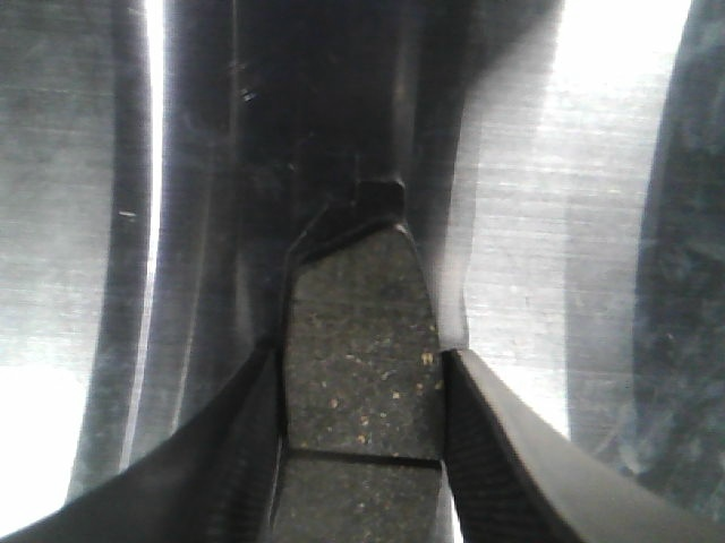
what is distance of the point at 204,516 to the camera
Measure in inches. Roughly 2.5 inches from the viewpoint.
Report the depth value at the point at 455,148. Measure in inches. Roughly 4.7 inches from the viewpoint.
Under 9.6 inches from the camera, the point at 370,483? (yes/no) yes
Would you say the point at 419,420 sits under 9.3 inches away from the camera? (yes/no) yes
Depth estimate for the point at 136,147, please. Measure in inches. 4.7 inches from the camera.
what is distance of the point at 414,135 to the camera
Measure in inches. Depth: 4.7 inches.
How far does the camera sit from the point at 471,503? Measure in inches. It's 3.9 inches away.
